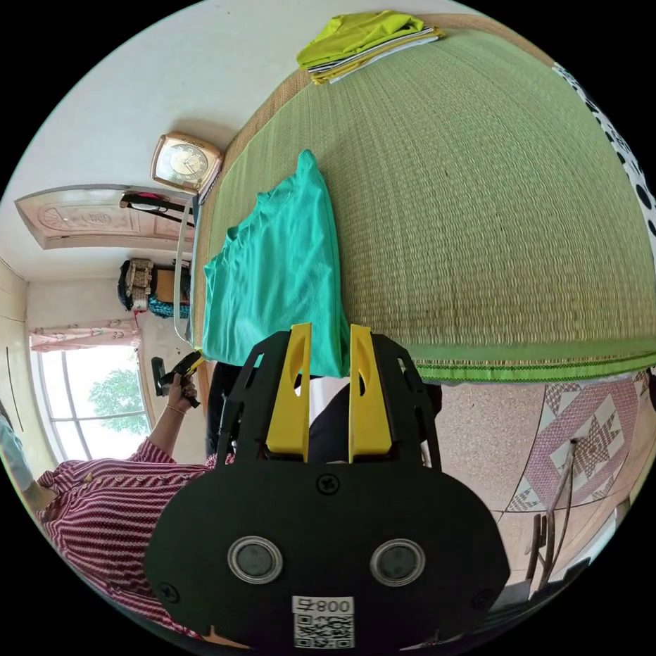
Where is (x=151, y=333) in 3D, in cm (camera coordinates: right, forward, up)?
(-242.2, 202.7, -6.5)

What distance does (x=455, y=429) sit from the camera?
25.79 inches

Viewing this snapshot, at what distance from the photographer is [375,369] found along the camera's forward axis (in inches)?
3.39

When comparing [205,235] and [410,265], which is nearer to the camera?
[410,265]

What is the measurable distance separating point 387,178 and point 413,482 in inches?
11.10

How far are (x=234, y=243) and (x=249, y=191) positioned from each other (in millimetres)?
162

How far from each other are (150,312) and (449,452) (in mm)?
3367

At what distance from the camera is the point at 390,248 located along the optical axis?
203 millimetres

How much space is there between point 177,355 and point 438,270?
3.135 metres

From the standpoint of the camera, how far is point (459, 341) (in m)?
0.160

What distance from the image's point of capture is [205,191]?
80.7 centimetres

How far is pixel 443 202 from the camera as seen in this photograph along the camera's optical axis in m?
0.159

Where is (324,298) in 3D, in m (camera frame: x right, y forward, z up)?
(-0.005, 0.239, 0.037)

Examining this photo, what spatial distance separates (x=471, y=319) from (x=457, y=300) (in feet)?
0.074

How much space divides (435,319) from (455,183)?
149mm

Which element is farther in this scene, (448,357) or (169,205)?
(169,205)

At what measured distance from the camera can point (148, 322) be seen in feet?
6.570

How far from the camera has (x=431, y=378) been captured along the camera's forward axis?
17.8cm

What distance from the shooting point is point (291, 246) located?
30.6cm

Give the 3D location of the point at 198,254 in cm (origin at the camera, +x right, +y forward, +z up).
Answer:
(-66.9, 84.0, 38.5)

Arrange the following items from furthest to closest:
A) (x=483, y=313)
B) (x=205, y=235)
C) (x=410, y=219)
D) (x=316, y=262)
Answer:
(x=205, y=235) → (x=316, y=262) → (x=410, y=219) → (x=483, y=313)

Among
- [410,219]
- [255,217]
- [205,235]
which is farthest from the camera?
[205,235]

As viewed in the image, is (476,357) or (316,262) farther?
(316,262)
